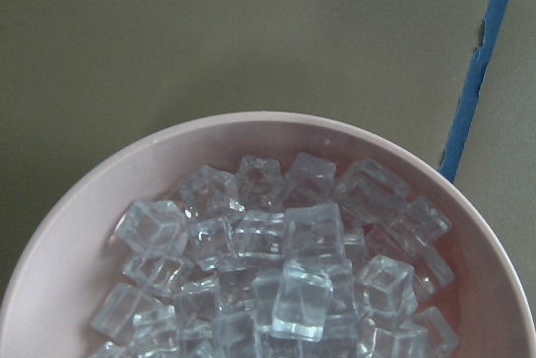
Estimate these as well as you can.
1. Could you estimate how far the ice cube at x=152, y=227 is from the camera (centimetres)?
Around 20.5 cm.
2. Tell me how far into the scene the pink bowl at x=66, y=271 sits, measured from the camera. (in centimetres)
Around 18.9 cm.
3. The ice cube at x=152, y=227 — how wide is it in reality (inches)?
Around 1.2 in.
